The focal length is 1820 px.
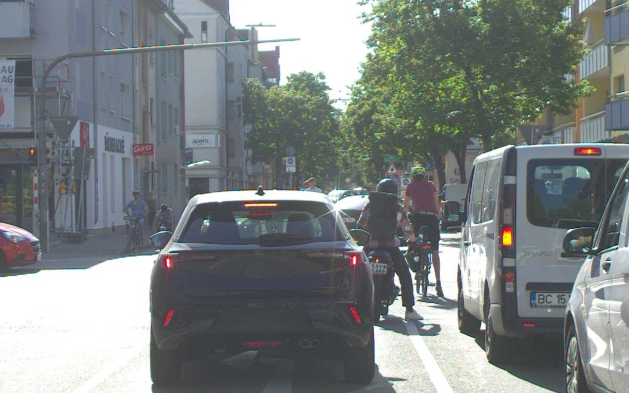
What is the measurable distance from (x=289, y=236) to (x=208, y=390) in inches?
52.0

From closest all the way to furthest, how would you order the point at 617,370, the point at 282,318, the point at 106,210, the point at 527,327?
the point at 617,370 < the point at 282,318 < the point at 527,327 < the point at 106,210

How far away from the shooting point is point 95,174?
2350 inches

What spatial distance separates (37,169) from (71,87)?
12.8 feet

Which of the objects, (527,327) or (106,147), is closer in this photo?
(527,327)

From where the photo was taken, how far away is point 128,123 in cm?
6572

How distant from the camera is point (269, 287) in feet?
45.3

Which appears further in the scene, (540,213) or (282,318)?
(540,213)

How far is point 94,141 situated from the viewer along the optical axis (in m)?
57.7

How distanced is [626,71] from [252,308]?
63312 mm

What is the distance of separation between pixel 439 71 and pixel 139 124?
11.6 metres

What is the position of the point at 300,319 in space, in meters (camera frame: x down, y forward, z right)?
(0.93, 13.82, -0.10)

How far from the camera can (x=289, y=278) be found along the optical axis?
1387cm

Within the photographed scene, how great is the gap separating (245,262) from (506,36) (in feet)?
160

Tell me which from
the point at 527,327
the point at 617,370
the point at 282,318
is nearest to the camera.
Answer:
the point at 617,370

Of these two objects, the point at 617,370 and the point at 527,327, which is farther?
the point at 527,327

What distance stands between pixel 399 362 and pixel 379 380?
6.30 ft

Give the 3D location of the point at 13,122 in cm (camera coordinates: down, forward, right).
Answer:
(-218, 5405, -897)

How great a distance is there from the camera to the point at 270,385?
14.2 metres

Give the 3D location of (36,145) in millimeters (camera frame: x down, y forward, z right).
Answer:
(-1578, 56664, -8669)

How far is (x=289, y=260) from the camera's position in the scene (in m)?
13.8

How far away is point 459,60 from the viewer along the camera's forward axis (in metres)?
67.8

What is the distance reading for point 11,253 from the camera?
36.4 meters
